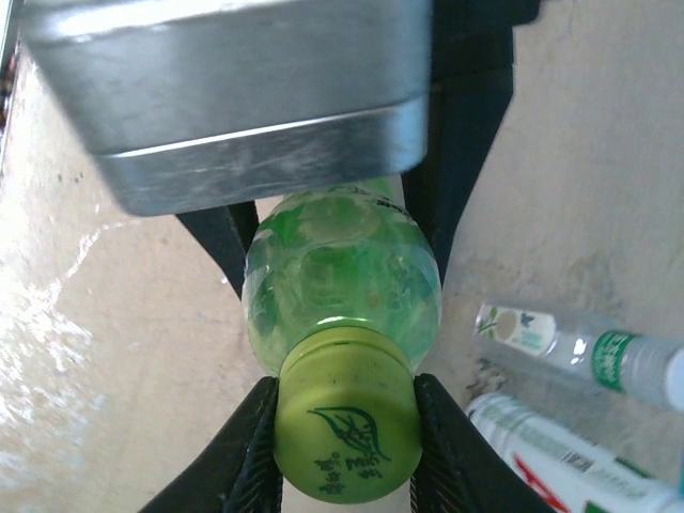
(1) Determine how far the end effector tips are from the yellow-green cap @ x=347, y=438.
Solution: 2.1 cm, roughly.
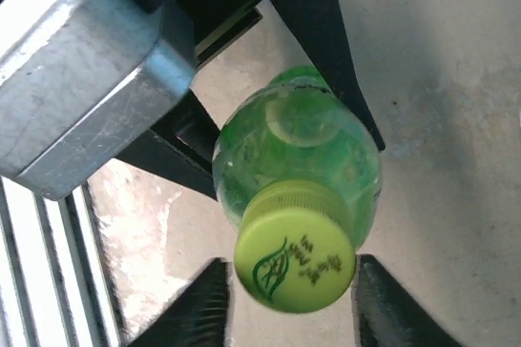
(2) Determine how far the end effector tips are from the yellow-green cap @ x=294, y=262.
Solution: 1.4 cm, roughly.
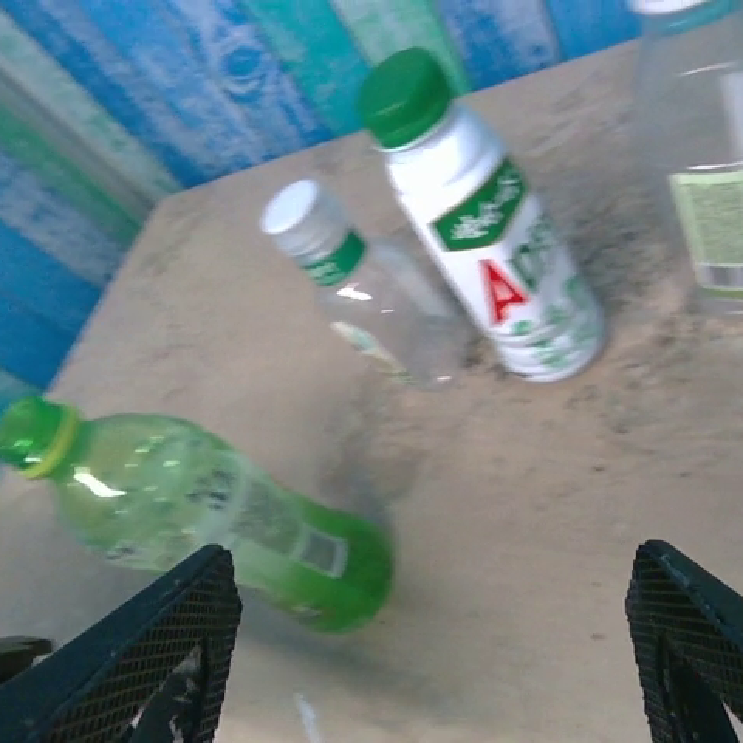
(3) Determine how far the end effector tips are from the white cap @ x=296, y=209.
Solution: 25.9 cm, roughly.
